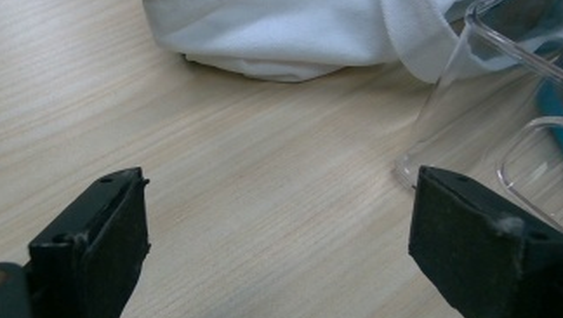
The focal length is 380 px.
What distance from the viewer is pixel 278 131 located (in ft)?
0.615

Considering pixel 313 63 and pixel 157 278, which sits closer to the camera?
pixel 157 278

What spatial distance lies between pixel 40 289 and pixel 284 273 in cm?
9.6

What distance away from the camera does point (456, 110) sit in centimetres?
14.5

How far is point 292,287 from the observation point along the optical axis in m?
0.140

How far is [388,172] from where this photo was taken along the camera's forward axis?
17.8 cm

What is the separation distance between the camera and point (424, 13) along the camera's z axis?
169mm

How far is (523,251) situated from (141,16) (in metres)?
0.241

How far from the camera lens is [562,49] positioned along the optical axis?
23.5 cm

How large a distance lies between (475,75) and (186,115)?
12.6 cm

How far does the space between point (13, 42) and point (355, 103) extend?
0.203 m

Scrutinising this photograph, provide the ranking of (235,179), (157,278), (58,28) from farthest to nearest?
(58,28) → (235,179) → (157,278)

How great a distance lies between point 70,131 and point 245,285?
0.114 m

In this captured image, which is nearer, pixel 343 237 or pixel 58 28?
pixel 343 237

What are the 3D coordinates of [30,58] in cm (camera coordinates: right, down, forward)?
(-14.5, -5.8, 20.5)

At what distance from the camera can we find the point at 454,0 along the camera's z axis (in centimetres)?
17.6

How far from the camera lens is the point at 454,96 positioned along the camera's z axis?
14.1cm

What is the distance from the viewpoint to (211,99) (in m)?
0.196

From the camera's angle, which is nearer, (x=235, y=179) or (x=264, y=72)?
(x=235, y=179)

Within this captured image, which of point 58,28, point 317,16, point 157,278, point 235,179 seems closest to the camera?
point 157,278

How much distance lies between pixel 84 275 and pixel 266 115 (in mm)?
141

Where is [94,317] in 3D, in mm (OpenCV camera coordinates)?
(-33, 28, 64)

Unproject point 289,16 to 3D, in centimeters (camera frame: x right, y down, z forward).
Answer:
(0.3, -6.9, 18.5)
